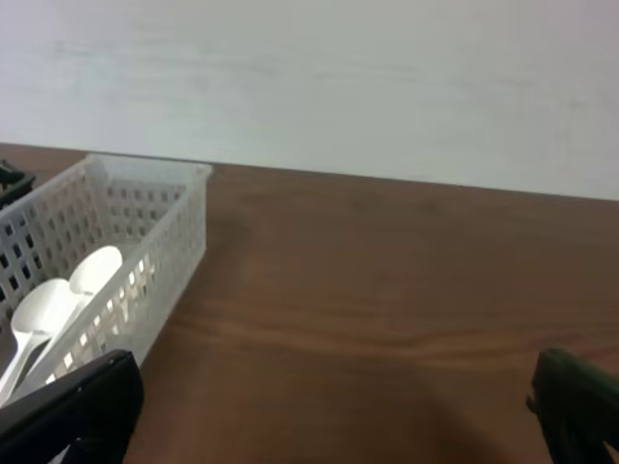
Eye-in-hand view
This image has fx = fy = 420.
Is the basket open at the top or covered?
The basket is open at the top.
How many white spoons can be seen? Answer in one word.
Two
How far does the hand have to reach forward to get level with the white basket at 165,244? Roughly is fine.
Moving straight along its axis, the tool tip reaches the level of the white basket at 165,244 after 8 inches.
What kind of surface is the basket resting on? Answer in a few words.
A brown wooden-looking surface
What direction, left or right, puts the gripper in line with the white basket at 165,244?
Aligning the TCP with the white basket at 165,244 requires a shift to the left.
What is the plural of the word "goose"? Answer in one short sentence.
The plural of "goose" is "geese".
